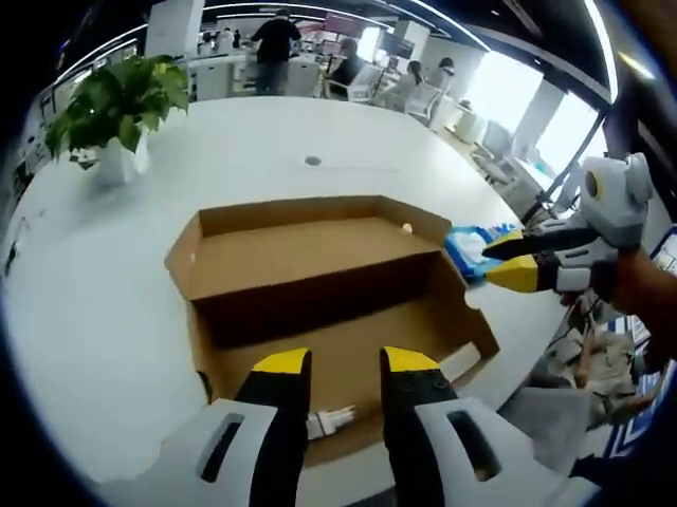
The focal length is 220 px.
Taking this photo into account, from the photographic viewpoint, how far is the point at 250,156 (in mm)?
439

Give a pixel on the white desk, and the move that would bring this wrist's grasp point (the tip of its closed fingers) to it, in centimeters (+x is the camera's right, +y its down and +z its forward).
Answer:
[263,148], offset (-19.8, -29.9, 34.9)

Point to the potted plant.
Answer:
[116,105]

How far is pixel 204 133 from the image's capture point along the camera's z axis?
473 millimetres

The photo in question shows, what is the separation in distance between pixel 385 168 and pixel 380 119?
1.461ft

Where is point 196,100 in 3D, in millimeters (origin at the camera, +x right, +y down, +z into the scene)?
(-1948, -1944, 1888)

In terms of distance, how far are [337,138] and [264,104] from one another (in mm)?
392

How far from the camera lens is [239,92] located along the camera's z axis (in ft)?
7.199

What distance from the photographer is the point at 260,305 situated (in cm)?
19.9

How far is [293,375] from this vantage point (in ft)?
0.256

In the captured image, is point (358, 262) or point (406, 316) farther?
point (406, 316)

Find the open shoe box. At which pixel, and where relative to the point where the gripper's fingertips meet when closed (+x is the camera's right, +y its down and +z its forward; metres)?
[317,285], offset (-0.025, -0.017, 0.088)

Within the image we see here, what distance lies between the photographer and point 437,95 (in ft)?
7.748

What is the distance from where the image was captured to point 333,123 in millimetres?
667

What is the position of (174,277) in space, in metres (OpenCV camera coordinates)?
(-0.140, 0.021, 0.140)

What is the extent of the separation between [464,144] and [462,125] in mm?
426

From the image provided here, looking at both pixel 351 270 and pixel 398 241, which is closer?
pixel 351 270

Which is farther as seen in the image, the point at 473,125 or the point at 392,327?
the point at 473,125

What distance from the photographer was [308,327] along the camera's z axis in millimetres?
253

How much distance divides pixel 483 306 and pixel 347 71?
8.806 ft
